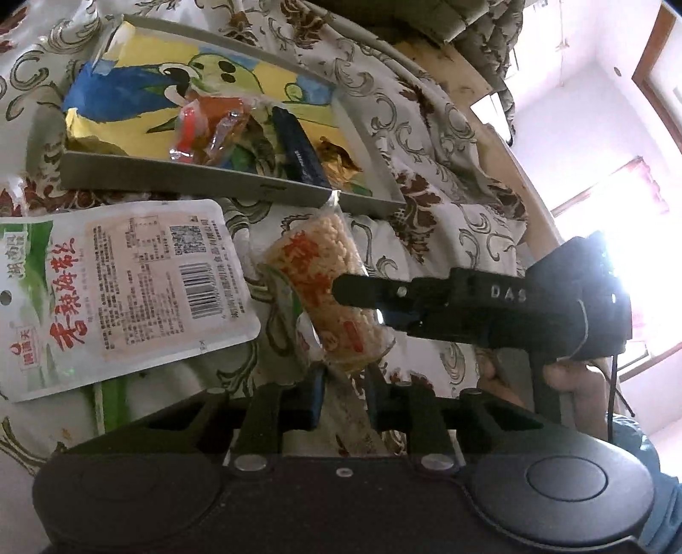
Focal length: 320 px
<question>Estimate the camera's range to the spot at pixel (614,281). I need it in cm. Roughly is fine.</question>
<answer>16 cm or so.</answer>
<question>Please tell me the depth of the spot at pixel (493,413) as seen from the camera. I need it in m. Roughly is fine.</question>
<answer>I'd say 0.08 m.</answer>
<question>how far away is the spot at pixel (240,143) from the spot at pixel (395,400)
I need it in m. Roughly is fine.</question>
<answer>Around 0.28 m.</answer>
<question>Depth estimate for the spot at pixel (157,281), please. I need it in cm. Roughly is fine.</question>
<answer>It's 15 cm away.</answer>
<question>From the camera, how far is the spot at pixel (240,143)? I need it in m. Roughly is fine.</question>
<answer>0.27 m from the camera.</answer>
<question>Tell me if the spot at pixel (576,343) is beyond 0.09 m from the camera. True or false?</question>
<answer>True</answer>
